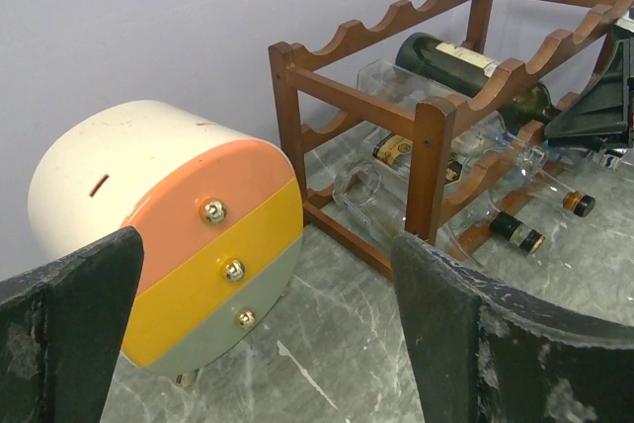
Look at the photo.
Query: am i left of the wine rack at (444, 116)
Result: Yes
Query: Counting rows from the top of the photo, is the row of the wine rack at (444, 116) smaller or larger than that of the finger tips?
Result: The row number is smaller for the wine rack at (444, 116).
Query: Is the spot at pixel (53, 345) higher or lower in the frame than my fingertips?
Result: In the frame, the spot at pixel (53, 345) appears lower than the fingertips.
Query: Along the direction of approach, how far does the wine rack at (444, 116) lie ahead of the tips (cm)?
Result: Looks like 17.4cm.
